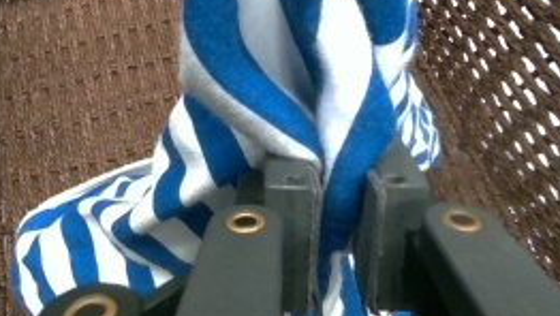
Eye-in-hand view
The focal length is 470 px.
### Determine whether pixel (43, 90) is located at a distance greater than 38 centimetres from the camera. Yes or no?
No.

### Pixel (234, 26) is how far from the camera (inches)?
3.2 inches.

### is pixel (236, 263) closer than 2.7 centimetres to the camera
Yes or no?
No.

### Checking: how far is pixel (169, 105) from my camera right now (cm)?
25.8 centimetres.

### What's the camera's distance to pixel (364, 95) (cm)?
8.5 centimetres.

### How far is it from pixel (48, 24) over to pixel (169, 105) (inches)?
3.8 inches.

